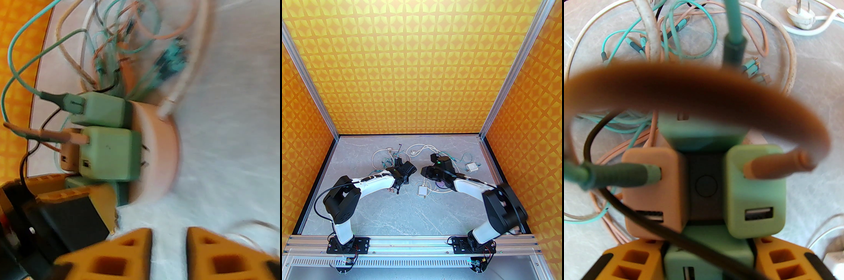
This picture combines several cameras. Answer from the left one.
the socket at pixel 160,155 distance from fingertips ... 11.2 cm
